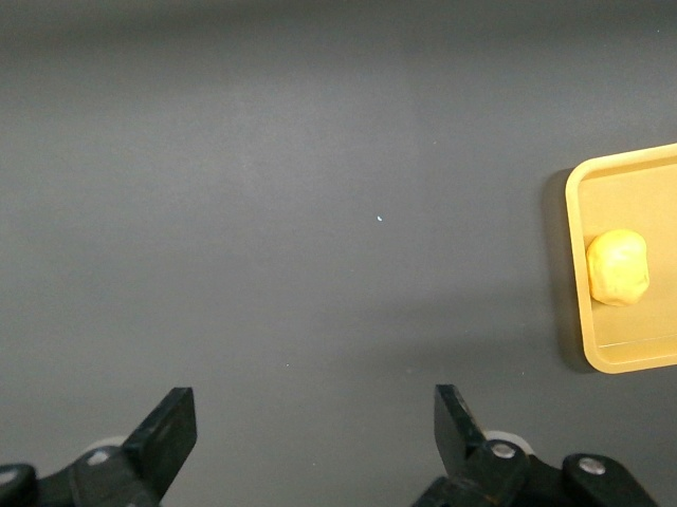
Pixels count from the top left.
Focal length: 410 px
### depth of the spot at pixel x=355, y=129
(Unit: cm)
It's 50.4 cm away.

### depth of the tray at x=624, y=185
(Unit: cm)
It's 49.8 cm away.

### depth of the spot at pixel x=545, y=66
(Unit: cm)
It's 48.9 cm away.

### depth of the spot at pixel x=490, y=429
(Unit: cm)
It's 53.7 cm away.

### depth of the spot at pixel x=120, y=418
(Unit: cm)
It's 55.3 cm away.

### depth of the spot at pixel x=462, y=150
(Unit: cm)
It's 50.3 cm away.

